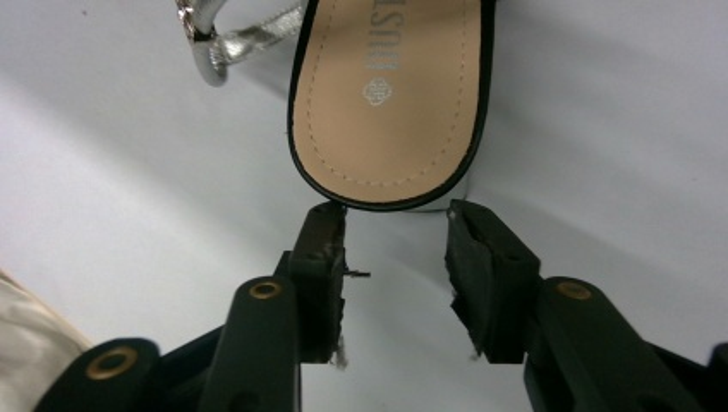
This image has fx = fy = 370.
**Next, the distance between point (273,191) and point (636,181). Answer in inches. Number only.**
5.4

**Tell me: point (318,148) or point (636,181), which is nearer the camera?**
point (318,148)

**the depth at point (273,191) in inches? Number only.**
6.1

**Distance, point (318,148) to point (514,205) in inches? Number only.**
3.2

**how far apart point (392,265) and point (291,224)
Answer in inches. Number only.**
1.7

